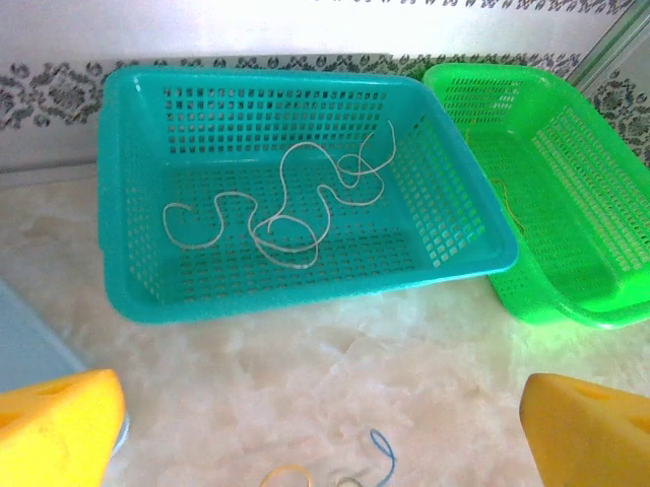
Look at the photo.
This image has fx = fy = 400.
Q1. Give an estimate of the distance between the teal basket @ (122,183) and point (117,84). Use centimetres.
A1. ~10.8 cm

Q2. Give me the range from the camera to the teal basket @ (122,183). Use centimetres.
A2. ~31.6 cm

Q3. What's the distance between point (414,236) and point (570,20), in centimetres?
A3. ~40.2 cm

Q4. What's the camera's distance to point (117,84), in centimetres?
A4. ~35.8 cm

